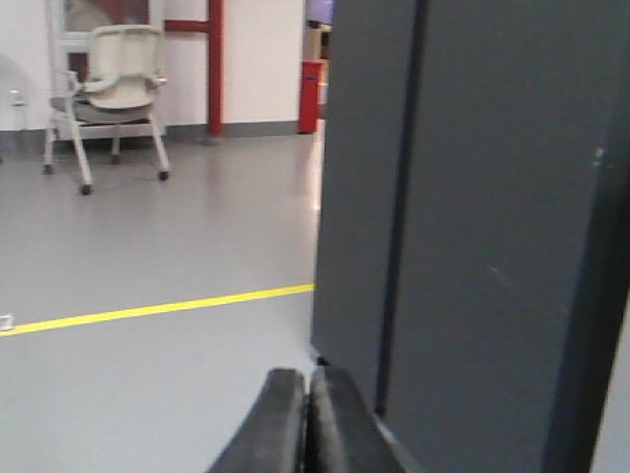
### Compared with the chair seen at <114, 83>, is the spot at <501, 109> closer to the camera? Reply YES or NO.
YES

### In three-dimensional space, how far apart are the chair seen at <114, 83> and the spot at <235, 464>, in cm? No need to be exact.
373cm

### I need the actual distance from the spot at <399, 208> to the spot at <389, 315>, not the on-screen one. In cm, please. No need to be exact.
27cm

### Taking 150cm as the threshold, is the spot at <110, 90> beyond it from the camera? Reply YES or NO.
YES

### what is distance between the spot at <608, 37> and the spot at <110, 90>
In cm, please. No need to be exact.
302cm

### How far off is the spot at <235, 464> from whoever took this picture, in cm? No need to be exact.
8cm

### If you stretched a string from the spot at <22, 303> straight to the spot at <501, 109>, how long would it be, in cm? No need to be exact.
180cm

